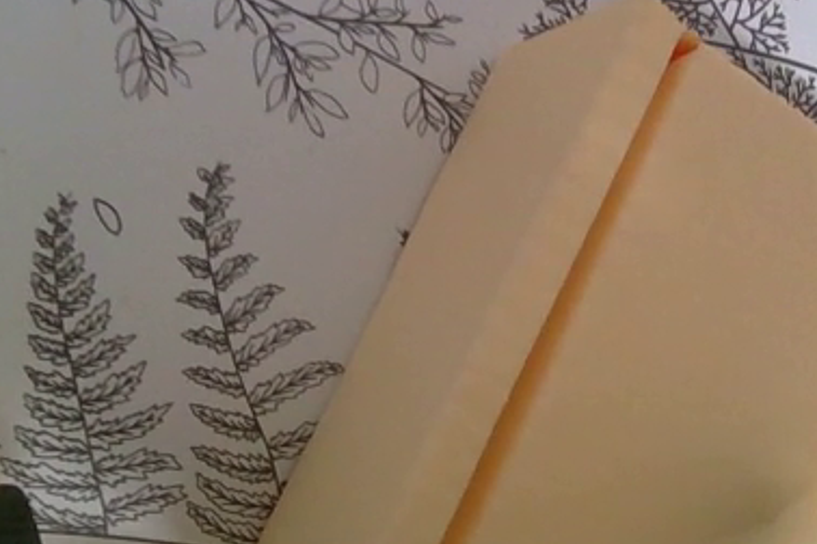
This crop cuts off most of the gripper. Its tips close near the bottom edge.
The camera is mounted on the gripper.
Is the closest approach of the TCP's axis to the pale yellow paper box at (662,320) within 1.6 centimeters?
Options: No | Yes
No

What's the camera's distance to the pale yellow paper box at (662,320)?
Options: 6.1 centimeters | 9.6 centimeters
9.6 centimeters

